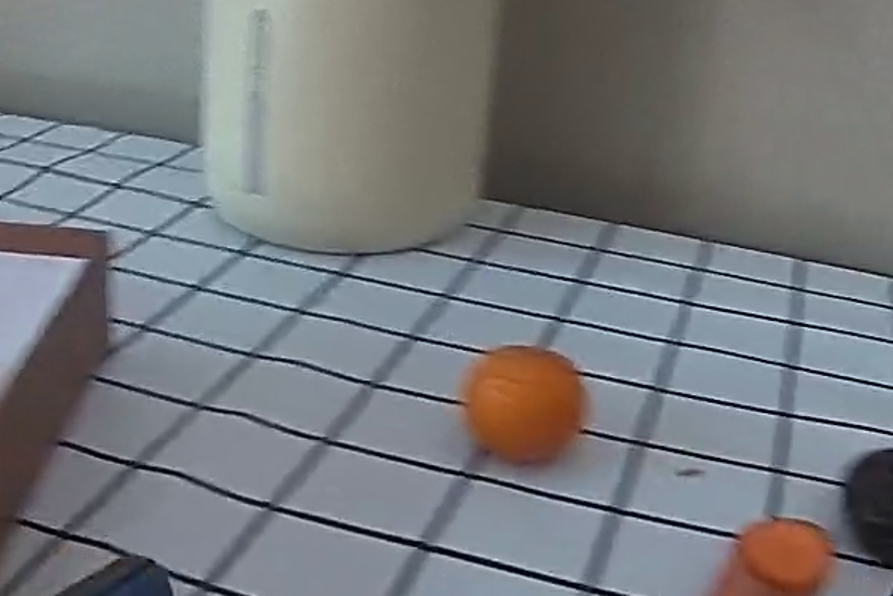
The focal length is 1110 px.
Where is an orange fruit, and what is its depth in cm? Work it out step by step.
Location: (523, 396)
Opposite edges: (461, 405), (587, 405)
Apparent span = 587 − 461 = 126 px
Actual span ≈ 3.9 cm
Distance from the camera = focal length × actual span / apparent span = 1110 × 3.9 / 126 = 34.4 cm
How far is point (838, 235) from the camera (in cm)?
56.1
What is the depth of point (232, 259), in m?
0.471
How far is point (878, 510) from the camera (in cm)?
31.3
